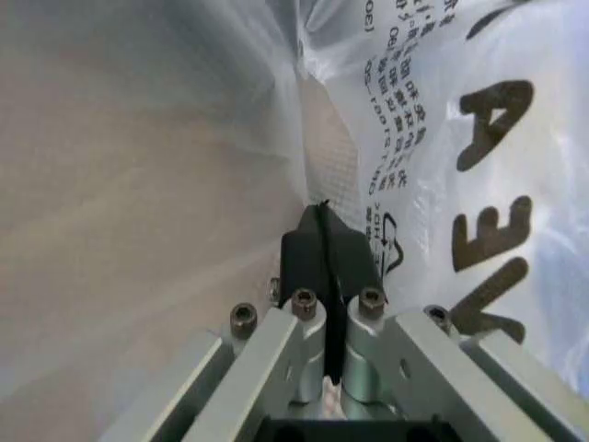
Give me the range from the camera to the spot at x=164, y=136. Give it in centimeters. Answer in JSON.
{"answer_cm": 28.2}
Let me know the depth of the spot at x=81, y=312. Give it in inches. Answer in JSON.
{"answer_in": 9.6}
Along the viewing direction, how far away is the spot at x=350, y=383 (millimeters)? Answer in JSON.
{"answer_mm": 98}
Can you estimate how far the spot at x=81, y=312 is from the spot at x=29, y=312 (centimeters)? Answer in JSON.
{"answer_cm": 3.2}
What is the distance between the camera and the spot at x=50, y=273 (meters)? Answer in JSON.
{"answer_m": 0.230}
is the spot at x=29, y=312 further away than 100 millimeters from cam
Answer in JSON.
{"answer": true}
